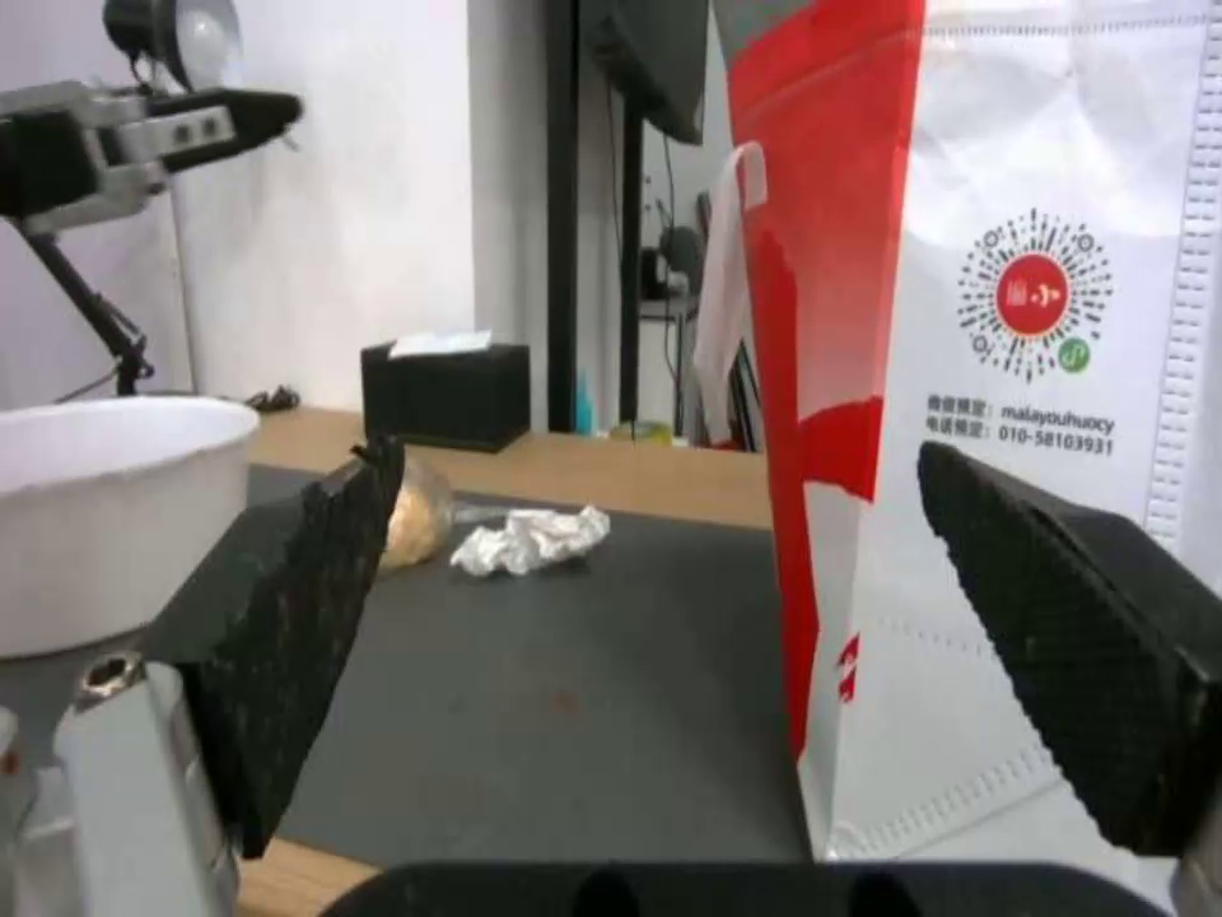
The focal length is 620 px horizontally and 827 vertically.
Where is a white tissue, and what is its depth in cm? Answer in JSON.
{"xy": [536, 539], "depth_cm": 50.7}
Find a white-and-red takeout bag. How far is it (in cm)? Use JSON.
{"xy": [974, 199], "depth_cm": 21.1}
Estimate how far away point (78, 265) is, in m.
1.095
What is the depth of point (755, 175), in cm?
28.8
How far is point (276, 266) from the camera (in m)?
1.041
